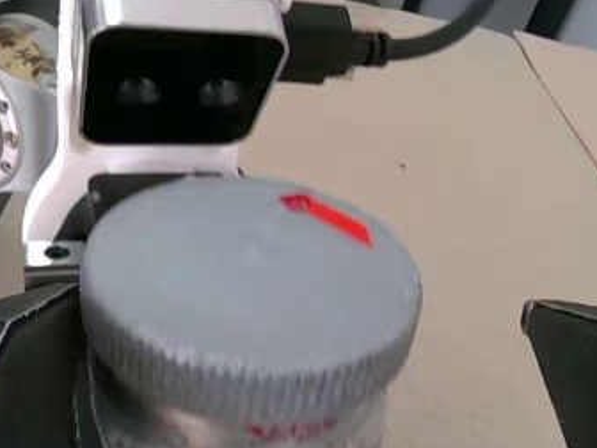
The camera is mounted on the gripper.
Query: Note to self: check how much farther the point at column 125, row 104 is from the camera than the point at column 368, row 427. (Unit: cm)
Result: 5.1 cm.
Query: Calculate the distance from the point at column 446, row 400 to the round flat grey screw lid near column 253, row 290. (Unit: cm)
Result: 24.2 cm.
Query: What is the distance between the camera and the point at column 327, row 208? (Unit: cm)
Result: 12.0 cm.
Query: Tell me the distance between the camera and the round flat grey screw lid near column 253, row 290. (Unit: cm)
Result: 9.3 cm.
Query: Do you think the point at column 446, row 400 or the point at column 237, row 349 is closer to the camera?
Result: The point at column 237, row 349.
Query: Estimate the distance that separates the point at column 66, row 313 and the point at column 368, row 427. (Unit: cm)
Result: 4.4 cm.
